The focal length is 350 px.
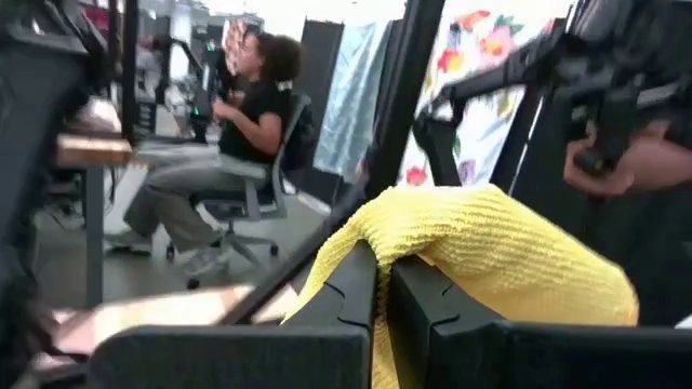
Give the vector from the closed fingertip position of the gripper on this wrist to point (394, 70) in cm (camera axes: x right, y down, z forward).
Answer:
(4.1, -16.2, 28.5)

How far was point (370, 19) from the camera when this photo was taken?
2.97 metres

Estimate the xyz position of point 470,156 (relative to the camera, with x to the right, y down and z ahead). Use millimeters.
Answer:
(744, -253, 2126)

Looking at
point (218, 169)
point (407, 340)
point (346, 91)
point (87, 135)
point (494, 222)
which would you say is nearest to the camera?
point (407, 340)

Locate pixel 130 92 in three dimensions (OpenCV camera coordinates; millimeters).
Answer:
(-850, -410, 1351)

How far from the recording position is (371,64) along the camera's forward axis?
2.95 meters

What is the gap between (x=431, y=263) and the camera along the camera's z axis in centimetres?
9.3

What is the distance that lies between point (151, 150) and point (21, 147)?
57.87 inches

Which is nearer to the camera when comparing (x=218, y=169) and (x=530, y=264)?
(x=530, y=264)

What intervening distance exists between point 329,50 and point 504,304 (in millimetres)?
3600

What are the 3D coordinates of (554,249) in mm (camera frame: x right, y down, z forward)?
(59, 15, 99)

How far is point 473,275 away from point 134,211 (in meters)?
2.04

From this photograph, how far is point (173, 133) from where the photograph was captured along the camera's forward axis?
162.4cm

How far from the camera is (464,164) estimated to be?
2.16 meters

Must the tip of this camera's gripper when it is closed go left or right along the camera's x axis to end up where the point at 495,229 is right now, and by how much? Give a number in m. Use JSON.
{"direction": "right", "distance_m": 0.030}

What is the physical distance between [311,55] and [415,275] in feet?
12.44

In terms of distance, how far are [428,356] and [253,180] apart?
5.761 feet

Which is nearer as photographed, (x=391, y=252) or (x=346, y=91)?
(x=391, y=252)

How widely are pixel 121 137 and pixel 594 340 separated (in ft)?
5.23

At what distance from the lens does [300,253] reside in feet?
1.28

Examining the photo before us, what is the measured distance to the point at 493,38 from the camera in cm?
201.3

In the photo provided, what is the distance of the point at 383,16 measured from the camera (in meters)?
2.86

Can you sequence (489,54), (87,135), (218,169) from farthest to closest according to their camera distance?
(489,54)
(218,169)
(87,135)

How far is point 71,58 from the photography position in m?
0.35

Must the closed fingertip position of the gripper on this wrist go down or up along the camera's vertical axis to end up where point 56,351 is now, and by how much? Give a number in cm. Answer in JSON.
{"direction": "down", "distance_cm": 14.6}

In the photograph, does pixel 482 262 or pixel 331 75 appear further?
pixel 331 75

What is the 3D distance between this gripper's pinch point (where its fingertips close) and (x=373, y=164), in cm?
31.2
